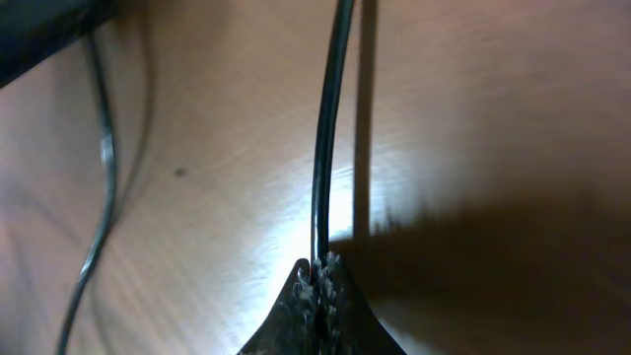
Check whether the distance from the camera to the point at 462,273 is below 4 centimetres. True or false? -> false
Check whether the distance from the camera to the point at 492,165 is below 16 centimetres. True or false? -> true
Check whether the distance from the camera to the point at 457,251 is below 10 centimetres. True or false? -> true
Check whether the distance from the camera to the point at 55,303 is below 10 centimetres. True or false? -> false
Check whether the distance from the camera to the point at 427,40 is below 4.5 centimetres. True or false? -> false
